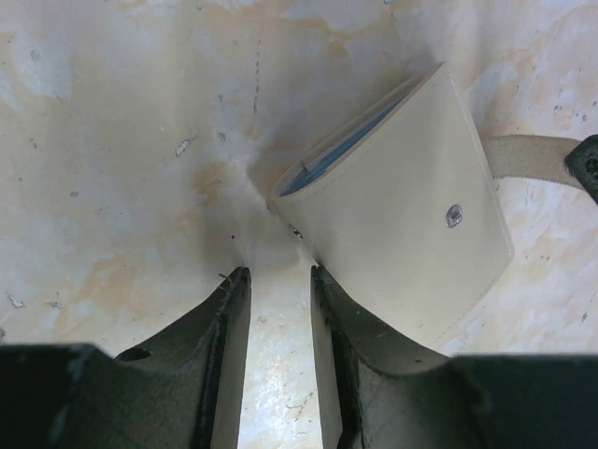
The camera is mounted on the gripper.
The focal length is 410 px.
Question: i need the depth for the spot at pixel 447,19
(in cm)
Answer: Roughly 14.7 cm from the viewpoint.

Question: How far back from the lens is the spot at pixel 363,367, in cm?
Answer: It's about 6.4 cm away.

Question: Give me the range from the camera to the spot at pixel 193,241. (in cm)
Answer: Maybe 13.9 cm.

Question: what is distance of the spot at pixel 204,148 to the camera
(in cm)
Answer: It's roughly 12.8 cm from the lens.

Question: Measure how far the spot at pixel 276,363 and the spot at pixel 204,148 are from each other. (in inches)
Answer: 3.9 in or so.

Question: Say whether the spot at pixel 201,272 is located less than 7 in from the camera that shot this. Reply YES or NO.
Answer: YES

